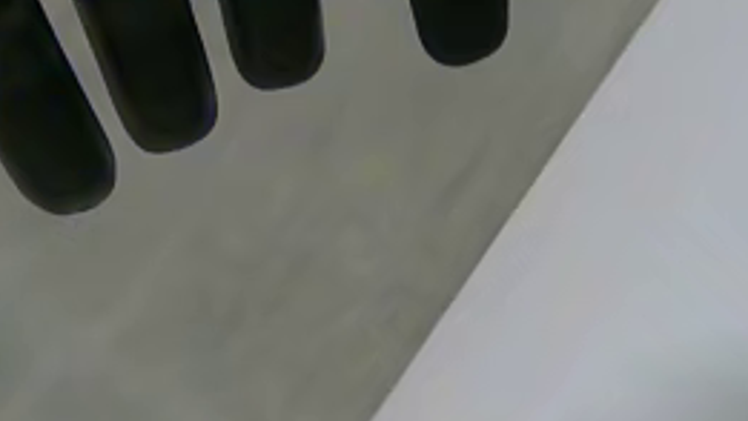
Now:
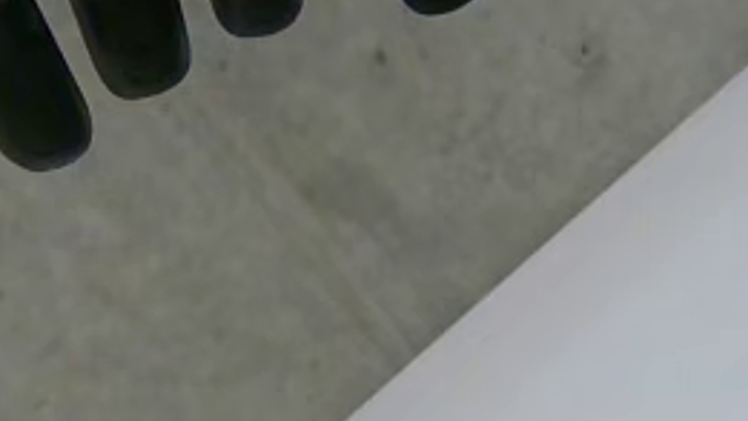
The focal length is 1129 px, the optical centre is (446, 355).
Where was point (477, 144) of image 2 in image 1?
out of view
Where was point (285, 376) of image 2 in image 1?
out of view
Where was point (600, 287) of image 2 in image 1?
out of view
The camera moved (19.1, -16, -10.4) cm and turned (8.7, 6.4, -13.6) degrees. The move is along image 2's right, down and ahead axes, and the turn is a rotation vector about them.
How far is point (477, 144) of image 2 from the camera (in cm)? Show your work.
Match in image 1: out of view, so can't triangulate
Depth ≈ 69.3 cm
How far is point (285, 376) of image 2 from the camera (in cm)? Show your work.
Match in image 1: out of view, so can't triangulate
Depth ≈ 66.4 cm
